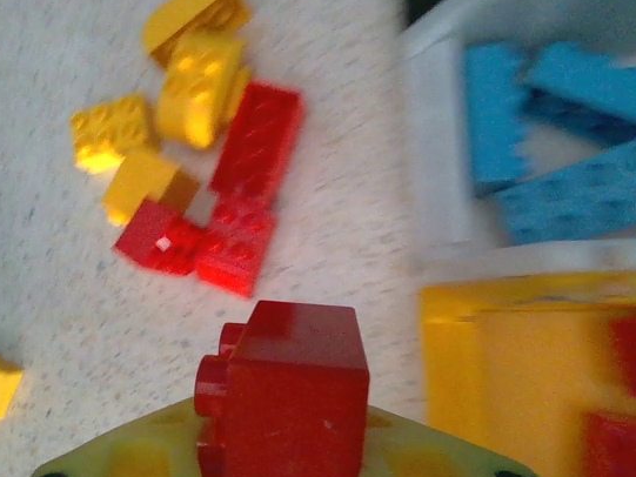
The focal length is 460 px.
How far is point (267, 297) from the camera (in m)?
0.250
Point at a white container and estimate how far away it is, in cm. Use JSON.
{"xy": [527, 6], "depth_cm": 18.5}
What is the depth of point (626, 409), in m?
0.201
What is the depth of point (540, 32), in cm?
20.0
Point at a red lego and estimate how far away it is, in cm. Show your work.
Location: (263, 130)
Edges: (241, 195), (279, 88)
Span in the image = √((279 - 241)² + (195 - 88)²) = 114 px
Actual span ≈ 6.0 cm
Depth = focal length · actual span / span in the image = 460 · 6.0 / 114 = 24.2 cm
